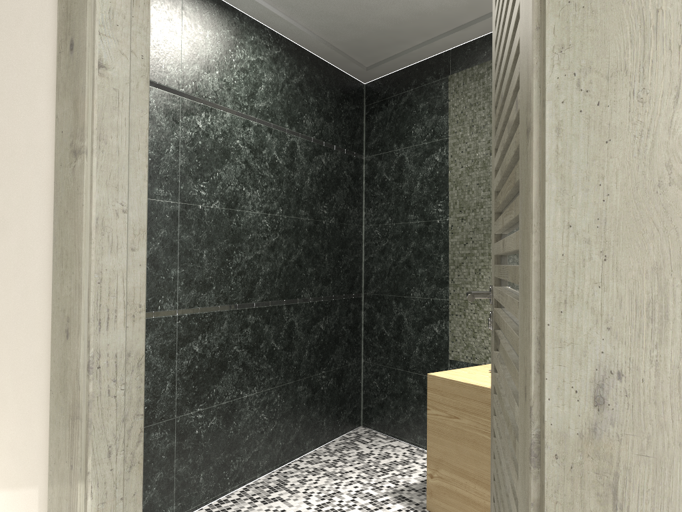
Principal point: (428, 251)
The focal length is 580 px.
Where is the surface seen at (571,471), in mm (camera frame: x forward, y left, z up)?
(731, -179, -276)

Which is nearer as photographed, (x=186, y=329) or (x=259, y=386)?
(x=186, y=329)

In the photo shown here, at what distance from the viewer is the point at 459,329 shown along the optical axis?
3.88m

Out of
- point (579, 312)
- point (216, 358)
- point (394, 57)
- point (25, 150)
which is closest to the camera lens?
point (579, 312)

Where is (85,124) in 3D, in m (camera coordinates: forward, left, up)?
(1.39, 0.82, 0.30)

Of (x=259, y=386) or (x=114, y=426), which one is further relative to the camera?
(x=259, y=386)

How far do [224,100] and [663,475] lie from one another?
10.5ft

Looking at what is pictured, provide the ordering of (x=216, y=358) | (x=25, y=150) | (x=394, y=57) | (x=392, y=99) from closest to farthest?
(x=25, y=150), (x=216, y=358), (x=394, y=57), (x=392, y=99)

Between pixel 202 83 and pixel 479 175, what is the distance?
172cm

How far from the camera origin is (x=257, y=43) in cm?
356

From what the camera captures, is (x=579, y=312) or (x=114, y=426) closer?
(x=579, y=312)

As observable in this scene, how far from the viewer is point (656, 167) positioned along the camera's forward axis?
684 mm

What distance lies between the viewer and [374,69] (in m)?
4.45

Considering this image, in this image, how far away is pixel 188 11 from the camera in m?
3.06

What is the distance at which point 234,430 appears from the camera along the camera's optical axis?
336 cm

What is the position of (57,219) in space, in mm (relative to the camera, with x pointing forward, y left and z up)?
(1455, 927, 80)

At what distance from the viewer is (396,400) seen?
4392 mm

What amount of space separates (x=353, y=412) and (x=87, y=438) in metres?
3.36

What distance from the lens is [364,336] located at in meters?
4.73

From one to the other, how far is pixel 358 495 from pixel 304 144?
228 cm

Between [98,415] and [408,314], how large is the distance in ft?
9.79

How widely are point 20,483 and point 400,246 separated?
3036mm

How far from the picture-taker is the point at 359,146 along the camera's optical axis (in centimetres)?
471
